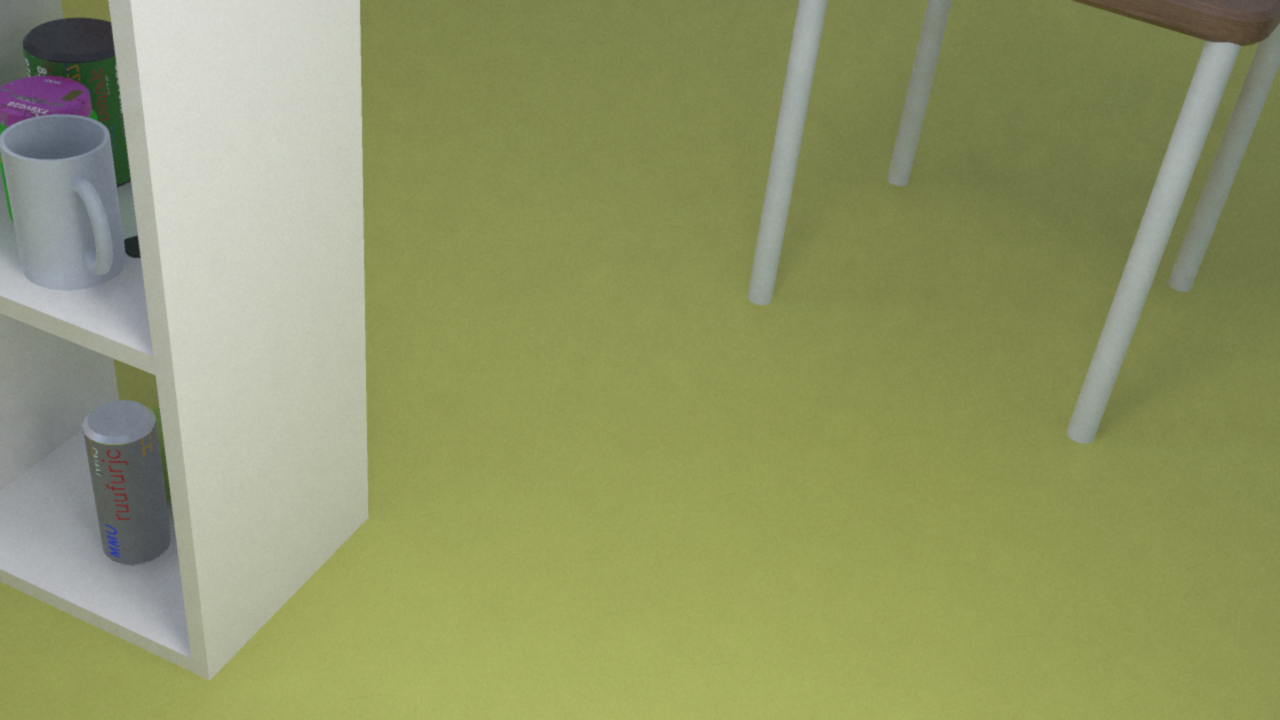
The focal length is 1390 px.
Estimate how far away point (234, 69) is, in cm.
84.5
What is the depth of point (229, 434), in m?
0.971
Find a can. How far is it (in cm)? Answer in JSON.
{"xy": [127, 481], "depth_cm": 106.9}
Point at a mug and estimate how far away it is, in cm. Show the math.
Location: (64, 201)
Endpoints: (51, 115), (76, 289)
Apparent span = √((76 - 51)² + (289 - 115)²) = 176 px
True span ≈ 11.8 cm
Distance = focal length × true span / apparent span = 1390 × 11.8 / 176 = 93.2 cm
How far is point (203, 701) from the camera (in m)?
1.041
